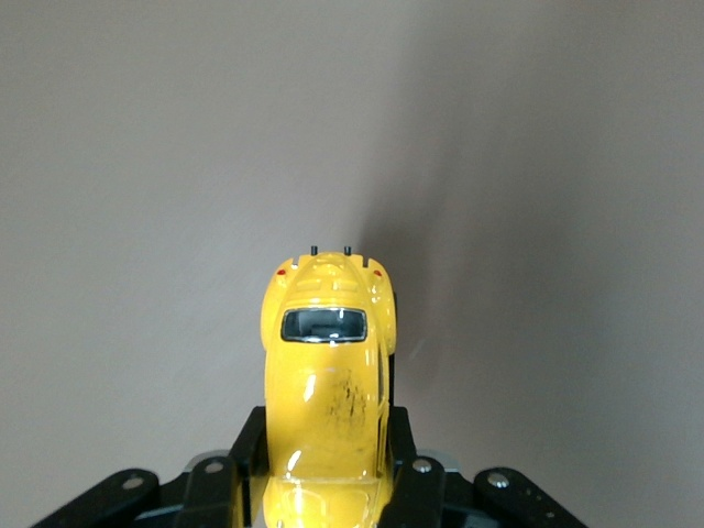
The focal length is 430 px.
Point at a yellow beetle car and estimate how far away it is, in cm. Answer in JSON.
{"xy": [328, 308], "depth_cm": 13.6}
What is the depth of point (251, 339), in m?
0.26
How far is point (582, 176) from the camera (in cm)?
26.1
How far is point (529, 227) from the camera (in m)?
0.26
